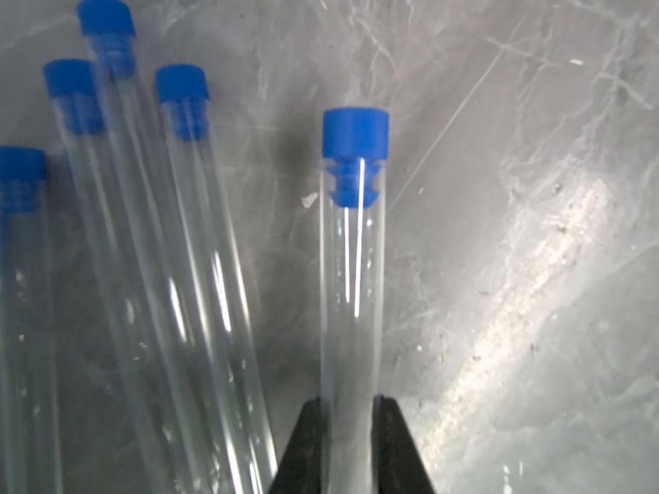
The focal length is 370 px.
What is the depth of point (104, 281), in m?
0.13
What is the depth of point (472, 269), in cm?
12.2
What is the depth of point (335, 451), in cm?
12.4
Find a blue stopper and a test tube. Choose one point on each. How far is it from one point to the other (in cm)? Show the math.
Blue stopper: pixel (183, 90), depth ≈ 11.8 cm
Test tube: pixel (15, 168), depth ≈ 12.1 cm
Difference across the image ≈ 6.2 cm
Depth difference = 12.1 − 11.8 = 0.3 cm
Distance = √(difference across the image² + depth difference²) = √(6.2² + 0.3²) = 6.2 cm
